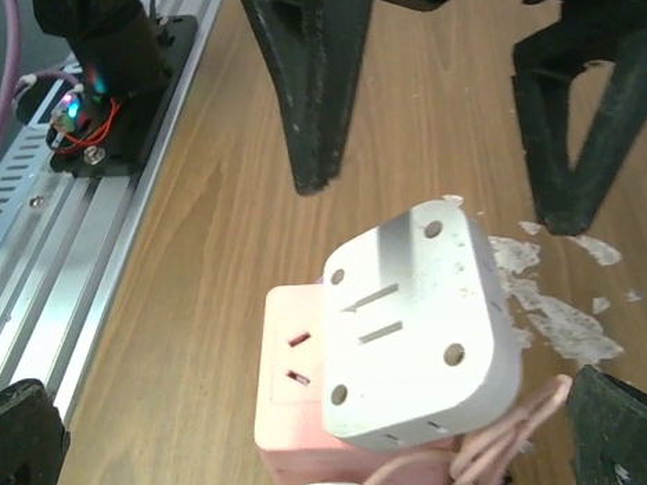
**To find the plug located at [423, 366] in a copy of this photo rotated 180 degrees, should you look on the left or right?**
Left.

**Left or right: which direction should I push the plug to widen its gap from the photo's centre line?**
Right.

**Does a band rising from the image's bottom edge touch the pink socket block located at [299, 455] before it touches the plug?**
Yes.

